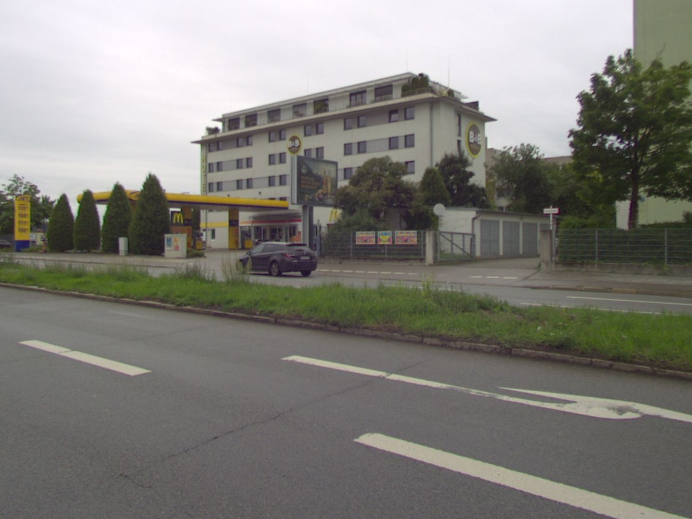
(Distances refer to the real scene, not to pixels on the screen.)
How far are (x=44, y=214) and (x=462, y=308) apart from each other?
65.2 metres

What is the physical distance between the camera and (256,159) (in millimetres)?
73510

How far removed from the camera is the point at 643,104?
2029 centimetres

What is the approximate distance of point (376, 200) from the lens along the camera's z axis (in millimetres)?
32085

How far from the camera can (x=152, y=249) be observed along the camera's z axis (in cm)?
4314

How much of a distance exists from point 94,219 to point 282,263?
108 feet

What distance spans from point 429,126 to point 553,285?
134 ft

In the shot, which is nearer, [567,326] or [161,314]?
[567,326]

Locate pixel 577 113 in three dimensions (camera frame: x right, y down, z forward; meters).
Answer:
(9.42, -5.78, 23.94)

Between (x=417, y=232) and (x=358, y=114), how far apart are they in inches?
1234

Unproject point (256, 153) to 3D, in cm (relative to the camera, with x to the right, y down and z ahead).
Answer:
(-1164, -1332, 7357)

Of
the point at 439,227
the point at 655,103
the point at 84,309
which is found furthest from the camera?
the point at 439,227

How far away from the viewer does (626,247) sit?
22.9 m

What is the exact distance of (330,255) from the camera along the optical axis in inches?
1246

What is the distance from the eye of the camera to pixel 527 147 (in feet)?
172

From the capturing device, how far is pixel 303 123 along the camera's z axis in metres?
66.9

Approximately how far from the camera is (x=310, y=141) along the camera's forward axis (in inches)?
2664

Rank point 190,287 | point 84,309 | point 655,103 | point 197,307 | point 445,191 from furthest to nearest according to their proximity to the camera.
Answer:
point 445,191 > point 655,103 > point 190,287 > point 84,309 > point 197,307

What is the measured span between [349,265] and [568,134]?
12.6 m

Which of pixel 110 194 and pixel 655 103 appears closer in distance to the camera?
pixel 655 103

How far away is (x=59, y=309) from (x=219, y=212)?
57.0m

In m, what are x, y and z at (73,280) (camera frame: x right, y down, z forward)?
(-7.80, 0.58, 16.11)

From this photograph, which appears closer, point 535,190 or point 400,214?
point 400,214
